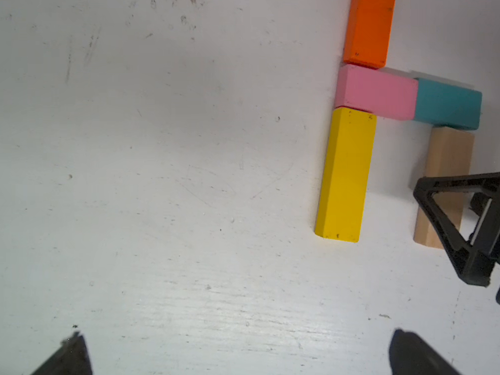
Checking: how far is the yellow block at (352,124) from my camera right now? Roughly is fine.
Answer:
24cm
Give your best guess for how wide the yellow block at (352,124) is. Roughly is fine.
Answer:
3cm
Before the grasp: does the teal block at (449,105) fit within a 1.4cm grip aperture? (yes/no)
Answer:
no
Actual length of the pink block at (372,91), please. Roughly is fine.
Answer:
6cm
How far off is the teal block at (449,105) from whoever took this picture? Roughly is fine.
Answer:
26cm
